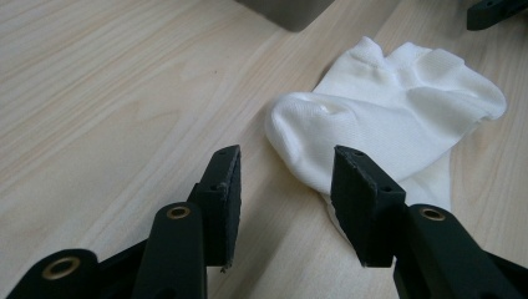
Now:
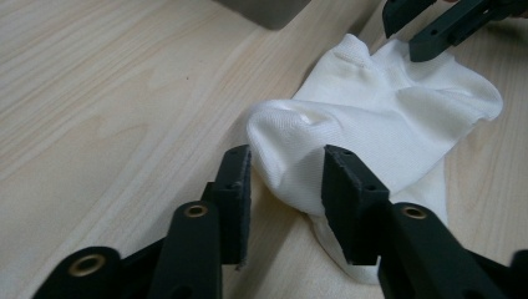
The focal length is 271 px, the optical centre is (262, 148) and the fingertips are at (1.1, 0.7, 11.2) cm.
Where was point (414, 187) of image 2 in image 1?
[420, 176]
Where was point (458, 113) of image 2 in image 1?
[464, 112]
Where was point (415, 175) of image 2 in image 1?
[421, 164]
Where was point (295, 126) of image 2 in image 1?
[316, 114]
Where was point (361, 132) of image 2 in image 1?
[375, 123]
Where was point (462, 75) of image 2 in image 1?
[470, 78]
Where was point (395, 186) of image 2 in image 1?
[403, 172]
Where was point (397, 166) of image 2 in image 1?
[406, 155]
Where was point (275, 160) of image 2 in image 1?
[296, 144]
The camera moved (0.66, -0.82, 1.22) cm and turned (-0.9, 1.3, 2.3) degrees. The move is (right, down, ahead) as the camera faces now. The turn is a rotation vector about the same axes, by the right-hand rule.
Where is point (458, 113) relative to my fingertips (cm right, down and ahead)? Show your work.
Same point in image 1: (464, 112)
Lens distortion: small
With the camera's turn undone = (464, 112) rotated by (0.9, -1.3, -2.3) degrees = (453, 100)
Disparity in y = 100 - 113 = -13 px
Pixels from centre = 100 - 148 = -48 px
Depth = (focal length × move down - pixels from centre × move ahead) / disparity = (271 × (-0.82) - (-48) × 1.22) / (-13) = (-222.22 - (-58.56)) / (-13) = -163.66 / (-13) = 12.6 cm
Right of the camera ≈ 9.3 cm
Down from the camera ≈ -1.6 cm
From the fingertips = (right, down, depth) - fingertips = (9.3, -1.6, 12.6) - (1.1, 0.7, 11.2) = (8.2, -2.3, 1.4) cm
Between the fingers? no
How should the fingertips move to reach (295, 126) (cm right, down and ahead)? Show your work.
Same point in image 1: (316, 114)
Lens distortion: small
With the camera's turn undone = (316, 114) rotated by (0.9, -1.3, -2.3) degrees = (308, 108)
Disparity in y = 108 - 126 = -18 px
Pixels from centre = 108 - 148 = -40 px
Depth = (focal length × move down - pixels from centre × move ahead) / disparity = (271 × (-0.82) - (-40) × 1.22) / (-18) = (-222.22 - (-48.8)) / (-18) = -173.42 / (-18) = 9.6 cm
Right of the camera = (x - centre x) × depth / focal length = (295 - 262) × 9.6 / 271 = 1.2 cm
Down from the camera = (y - centre y) × depth / focal length = (126 - 148) × 9.6 / 271 = -0.8 cm
From the fingertips = (right, down, depth) - fingertips = (1.2, -0.8, 9.6) - (1.1, 0.7, 11.2) = (0.1, -1.5, -1.6) cm
Between the fingers? no
